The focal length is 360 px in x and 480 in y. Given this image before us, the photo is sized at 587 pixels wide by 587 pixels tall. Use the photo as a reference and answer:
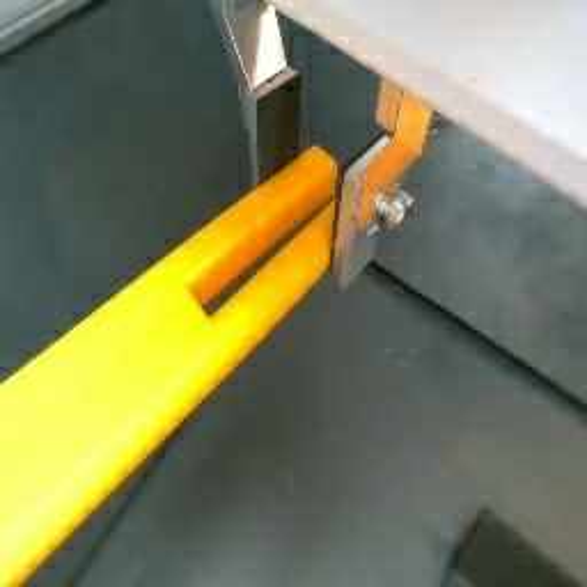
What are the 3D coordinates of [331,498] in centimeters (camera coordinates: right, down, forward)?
(3.3, 11.4, 26.8)

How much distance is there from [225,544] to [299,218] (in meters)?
0.192

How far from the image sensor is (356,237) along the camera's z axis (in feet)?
0.412

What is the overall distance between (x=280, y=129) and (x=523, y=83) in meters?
0.099

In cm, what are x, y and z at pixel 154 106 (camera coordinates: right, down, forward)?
(-9.9, -10.7, 26.7)

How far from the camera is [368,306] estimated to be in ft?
1.124

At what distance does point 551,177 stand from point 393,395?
0.259 meters

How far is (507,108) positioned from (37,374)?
120 millimetres

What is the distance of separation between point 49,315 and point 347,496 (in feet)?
0.744

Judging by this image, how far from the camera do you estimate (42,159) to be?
0.224 metres

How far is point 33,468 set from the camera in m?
0.086

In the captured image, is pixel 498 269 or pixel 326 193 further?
pixel 498 269

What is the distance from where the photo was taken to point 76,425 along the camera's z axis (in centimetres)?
9.3

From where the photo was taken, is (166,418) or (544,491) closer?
(166,418)

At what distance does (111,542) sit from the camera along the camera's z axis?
9.94 inches

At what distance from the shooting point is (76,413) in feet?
0.309

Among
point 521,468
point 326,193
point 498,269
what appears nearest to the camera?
point 326,193

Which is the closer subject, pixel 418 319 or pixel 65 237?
pixel 65 237

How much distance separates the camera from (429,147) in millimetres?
328

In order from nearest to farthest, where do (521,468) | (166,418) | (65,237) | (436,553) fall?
(166,418)
(65,237)
(436,553)
(521,468)

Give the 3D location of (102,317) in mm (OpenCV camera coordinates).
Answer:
(-56, 5, 109)

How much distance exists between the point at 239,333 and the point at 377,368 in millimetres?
222

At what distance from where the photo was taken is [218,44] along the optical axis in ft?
0.982
